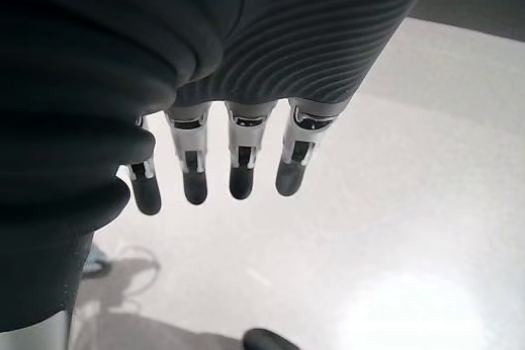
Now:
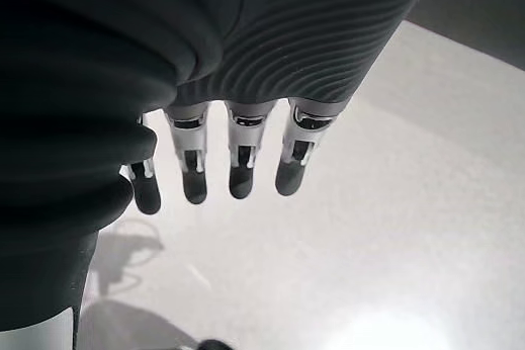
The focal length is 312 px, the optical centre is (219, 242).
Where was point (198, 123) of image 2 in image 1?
on the gripper
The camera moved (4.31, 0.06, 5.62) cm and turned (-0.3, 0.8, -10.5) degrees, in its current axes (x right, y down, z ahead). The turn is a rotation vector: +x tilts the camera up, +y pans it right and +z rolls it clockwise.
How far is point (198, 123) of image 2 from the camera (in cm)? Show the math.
Same point in image 1: it moves with the camera, so can't triangulate
Estimated depth ≈ 14.8 cm
